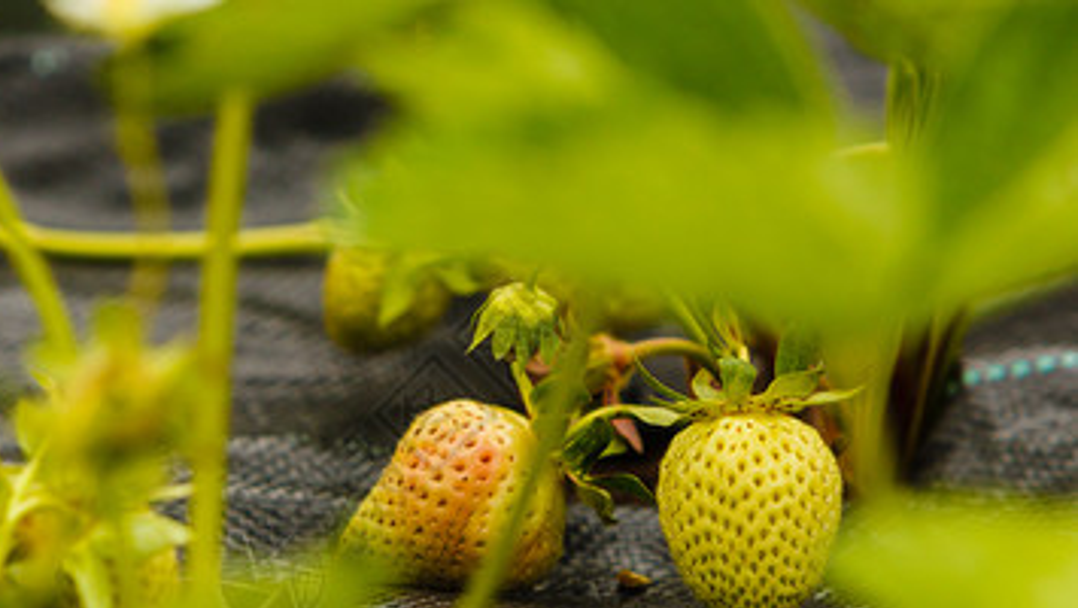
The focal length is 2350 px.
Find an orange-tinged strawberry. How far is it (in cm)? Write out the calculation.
Pixel: (460, 500)
Edges: (344, 536), (554, 475)
Span in the image = sqrt((554 - 344)^2 + (536 - 475)^2) = 219 px
True span ≈ 3.3 cm
Distance from the camera = focal length * true span / span in the image = 2350 * 3.3 / 219 = 35.4 cm
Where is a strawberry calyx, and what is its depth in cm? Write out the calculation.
Pixel: (733, 393)
Edges: (608, 411), (857, 390)
Span in the image = sqrt((857 - 608)^2 + (411 - 390)^2) = 250 px
True span ≈ 3.6 cm
Distance from the camera = focal length * true span / span in the image = 2350 * 3.6 / 250 = 33.8 cm
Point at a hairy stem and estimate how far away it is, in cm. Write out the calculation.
Pixel: (220, 338)
Edges: (201, 594), (238, 89)
Span in the image = sqrt((238 - 201)^2 + (594 - 89)^2) = 506 px
True span ≈ 5.0 cm
Distance from the camera = focal length * true span / span in the image = 2350 * 5.0 / 506 = 23.2 cm
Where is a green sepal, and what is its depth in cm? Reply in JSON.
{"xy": [92, 585], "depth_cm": 26.9}
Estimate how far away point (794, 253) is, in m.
0.187
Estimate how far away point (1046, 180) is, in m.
0.194
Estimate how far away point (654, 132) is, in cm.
18.4
